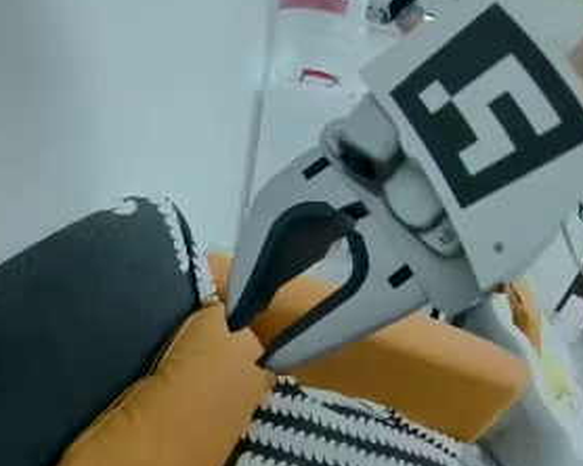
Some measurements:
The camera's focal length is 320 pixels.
Work out whether the spot at pixel x=460, y=429 or the spot at pixel x=103, y=435 is the more distant one.
The spot at pixel x=460, y=429, it's more distant.

Which lies at the greater depth: the small cushion @ x=156, y=425 or the spot at pixel x=196, y=137?
The spot at pixel x=196, y=137 is the farther one.

Depth reading at the spot at pixel x=168, y=177?
Somewhere near 54.9 centimetres.

What's the spatial distance between the spot at pixel x=460, y=429 and the small cushion @ x=156, y=425?
Estimated: 53.6 centimetres.

